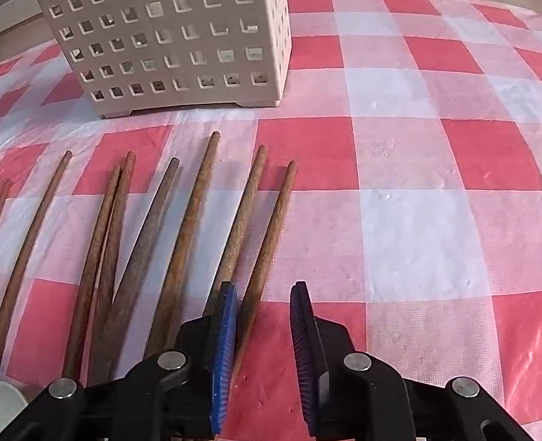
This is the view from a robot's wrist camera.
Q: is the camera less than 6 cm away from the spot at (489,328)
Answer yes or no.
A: no
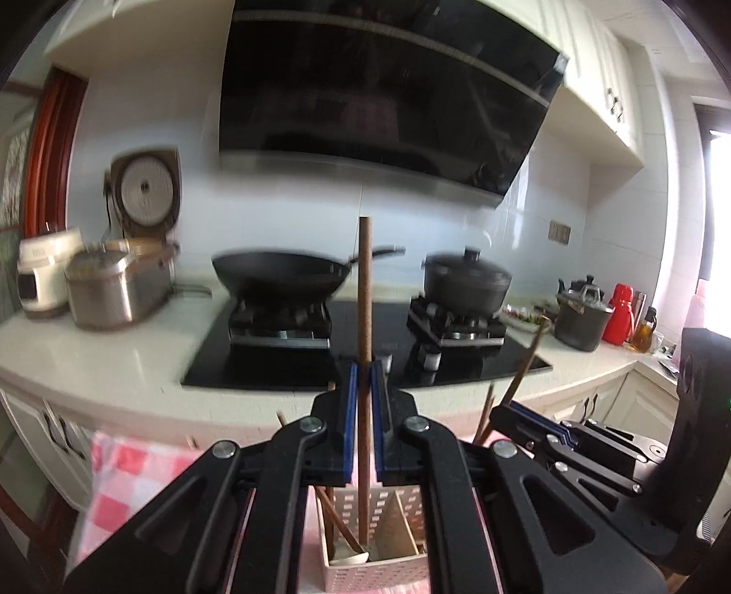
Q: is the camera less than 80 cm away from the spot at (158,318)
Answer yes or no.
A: yes
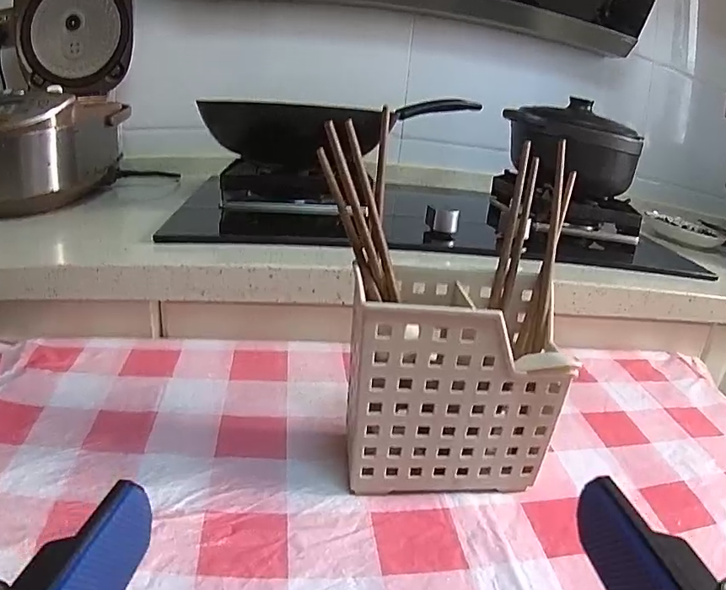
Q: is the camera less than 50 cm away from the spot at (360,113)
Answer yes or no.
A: no
